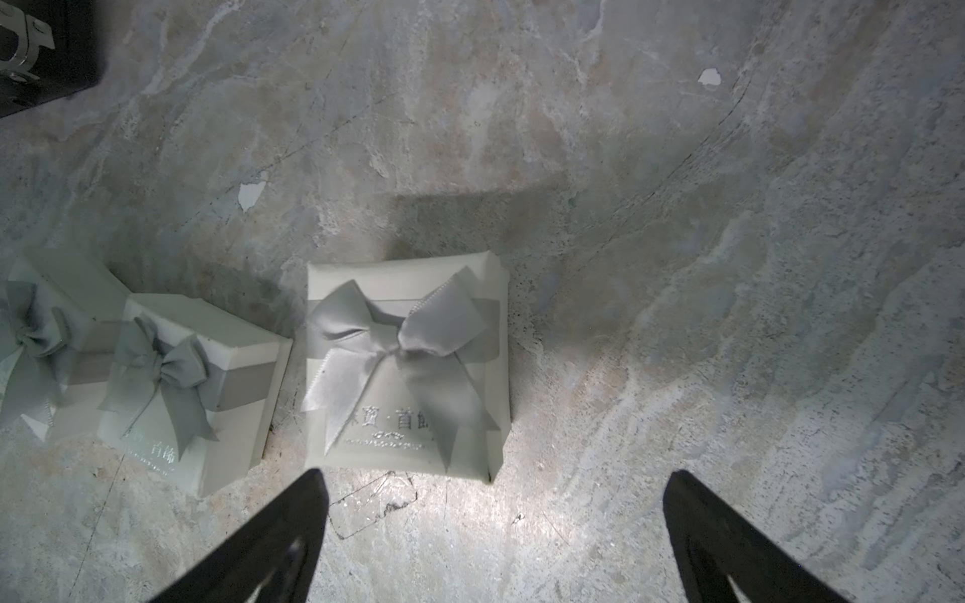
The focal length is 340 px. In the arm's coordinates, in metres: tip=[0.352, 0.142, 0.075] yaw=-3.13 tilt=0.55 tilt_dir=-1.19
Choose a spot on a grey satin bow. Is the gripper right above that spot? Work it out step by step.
Grey satin bow: pixel (444, 323)
Going straight down, the gripper lands at: (525, 414)
Offset right in the image: about -0.022 m
Offset up in the image: about 0.043 m
Image right, in the arm's axes = (cos(yaw), sin(yaw)) = (cos(-3.13), sin(-3.13)) = (-1.000, -0.012)
Image up, in the arm's axes = (-sin(yaw), cos(yaw)) = (0.012, -1.000)
Move = offset right * image right + offset up * image up = -0.022 * (-1.000, -0.012) + 0.043 * (0.012, -1.000) = (0.023, -0.043) m
Target = tip + move = (0.352, 0.142) + (0.023, -0.043) = (0.375, 0.099) m
Length of the move = sqrt(0.023^2 + (-0.043)^2) = 0.049 m
Lined up (within 0.02 m)? 0.049 >= 0.02, so no
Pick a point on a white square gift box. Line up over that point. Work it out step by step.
White square gift box: pixel (407, 380)
Going straight down, the gripper lands at: (525, 414)
Offset right in the image: about -0.035 m
Offset up in the image: about 0.024 m
Image right, in the arm's axes = (cos(yaw), sin(yaw)) = (cos(-3.13), sin(-3.13)) = (-1.000, -0.012)
Image up, in the arm's axes = (-sin(yaw), cos(yaw)) = (0.012, -1.000)
Move = offset right * image right + offset up * image up = -0.035 * (-1.000, -0.012) + 0.024 * (0.012, -1.000) = (0.035, -0.024) m
Target = tip + move = (0.352, 0.142) + (0.035, -0.024) = (0.387, 0.118) m
Length of the move = sqrt(0.035^2 + (-0.024)^2) = 0.042 m
Already lined up (within 0.02 m)? 0.042 >= 0.02, so no
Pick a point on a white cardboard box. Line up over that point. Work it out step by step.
White cardboard box: pixel (236, 344)
Going straight down, the gripper lands at: (525, 414)
Offset right in the image: about -0.136 m
Offset up in the image: about 0.033 m
Image right, in the arm's axes = (cos(yaw), sin(yaw)) = (cos(-3.13), sin(-3.13)) = (-1.000, -0.012)
Image up, in the arm's axes = (-sin(yaw), cos(yaw)) = (0.012, -1.000)
Move = offset right * image right + offset up * image up = -0.136 * (-1.000, -0.012) + 0.033 * (0.012, -1.000) = (0.136, -0.031) m
Target = tip + move = (0.352, 0.142) + (0.136, -0.031) = (0.488, 0.111) m
Length of the move = sqrt(0.136^2 + (-0.031)^2) = 0.139 m
Already lined up (within 0.02 m)? 0.139 >= 0.02, so no
